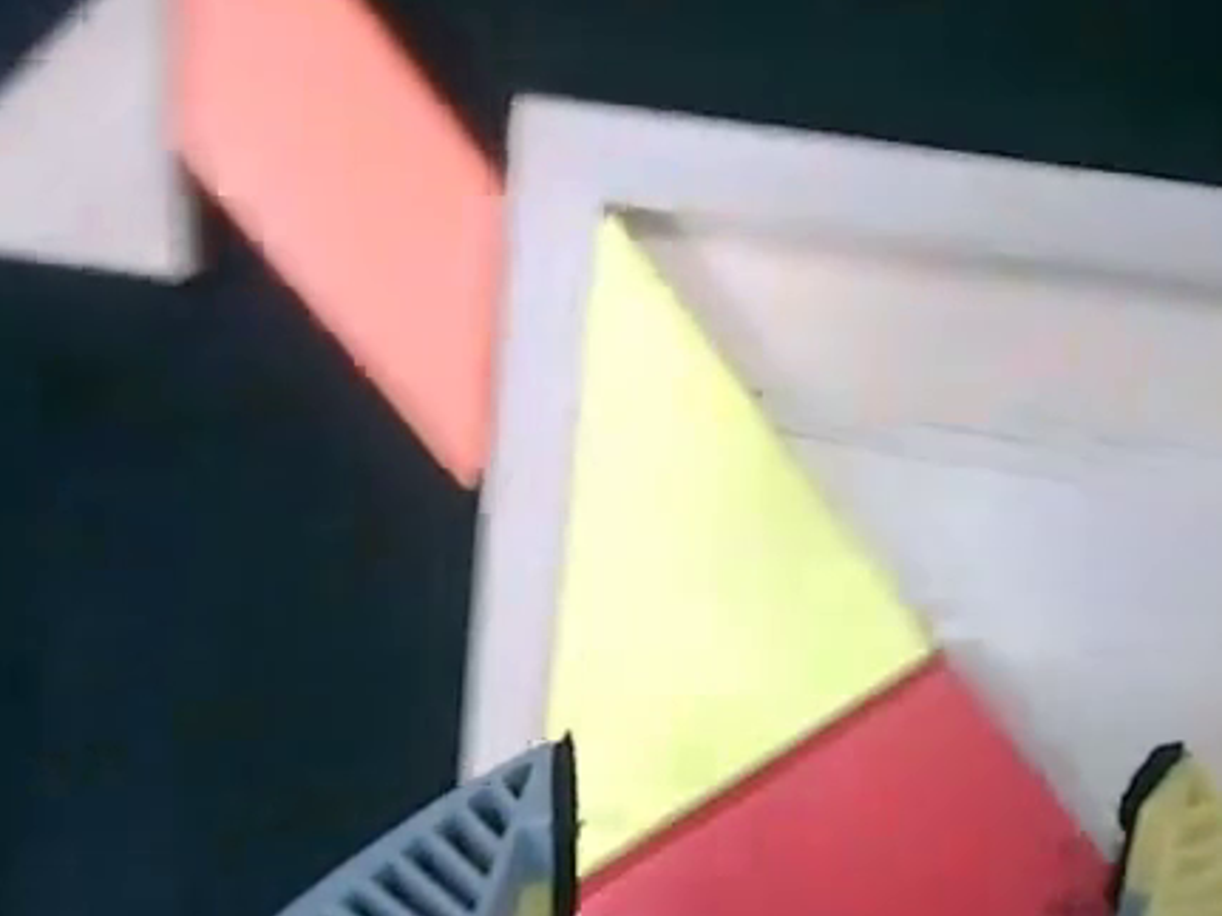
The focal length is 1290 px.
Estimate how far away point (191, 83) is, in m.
0.142
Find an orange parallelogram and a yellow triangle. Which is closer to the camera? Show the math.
Orange parallelogram: at (330, 197), depth ≈ 14.6 cm
Yellow triangle: at (701, 605), depth ≈ 16.9 cm
Compare the depths: 14.6 < 16.9
Closer: orange parallelogram
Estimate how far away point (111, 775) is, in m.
0.184
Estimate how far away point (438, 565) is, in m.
0.171
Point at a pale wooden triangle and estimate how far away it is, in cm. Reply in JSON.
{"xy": [52, 168], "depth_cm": 14.5}
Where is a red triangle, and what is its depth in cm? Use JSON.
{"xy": [871, 843], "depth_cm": 18.4}
